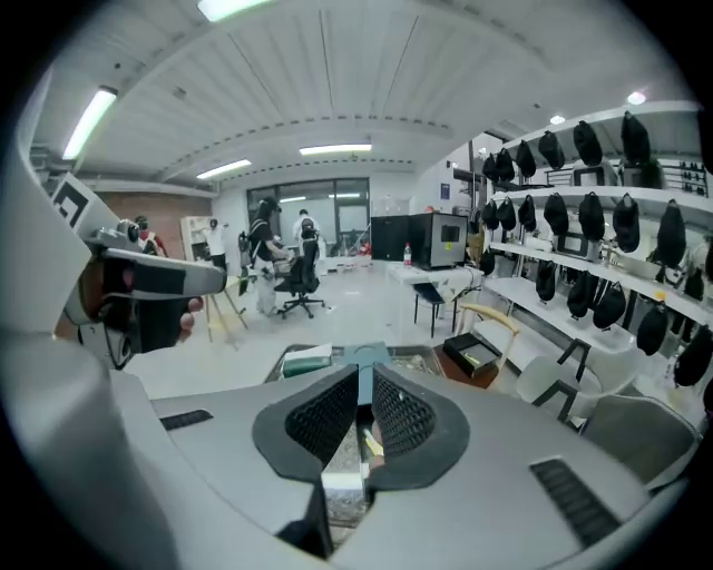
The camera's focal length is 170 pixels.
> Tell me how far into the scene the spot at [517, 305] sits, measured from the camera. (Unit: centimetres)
151 centimeters.
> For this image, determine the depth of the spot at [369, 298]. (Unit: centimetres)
276 centimeters.
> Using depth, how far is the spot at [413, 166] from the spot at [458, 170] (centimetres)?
147 centimeters.
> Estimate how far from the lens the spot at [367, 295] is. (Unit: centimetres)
290 centimeters.
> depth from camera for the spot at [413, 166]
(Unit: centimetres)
385 centimeters.
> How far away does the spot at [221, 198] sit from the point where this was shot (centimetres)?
376 centimeters.
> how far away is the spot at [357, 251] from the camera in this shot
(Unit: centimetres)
466 centimeters.
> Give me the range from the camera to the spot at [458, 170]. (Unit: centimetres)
401 centimeters.
